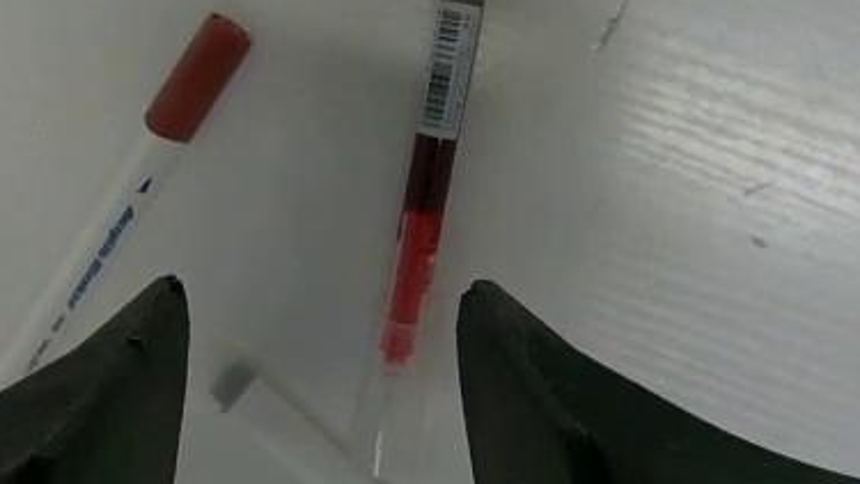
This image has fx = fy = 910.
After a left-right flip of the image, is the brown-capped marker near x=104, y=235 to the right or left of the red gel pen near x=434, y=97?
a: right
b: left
a
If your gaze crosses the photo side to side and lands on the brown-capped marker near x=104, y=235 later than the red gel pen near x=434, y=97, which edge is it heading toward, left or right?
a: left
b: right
a
